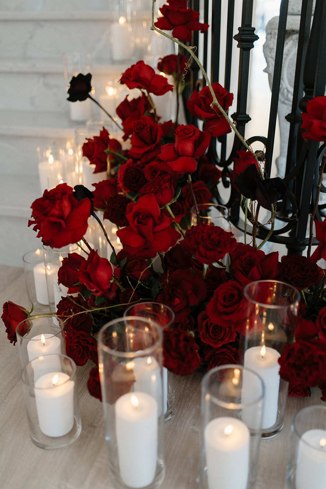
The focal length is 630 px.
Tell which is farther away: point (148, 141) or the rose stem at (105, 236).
Point (148, 141).
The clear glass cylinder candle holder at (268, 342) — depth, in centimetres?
97.0 centimetres.
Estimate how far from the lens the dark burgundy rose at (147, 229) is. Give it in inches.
37.0 inches.
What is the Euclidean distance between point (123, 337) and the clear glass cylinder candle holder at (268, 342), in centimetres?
23.2 centimetres.
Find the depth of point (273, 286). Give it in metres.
0.963 metres.
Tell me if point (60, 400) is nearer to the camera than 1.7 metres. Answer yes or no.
Yes.
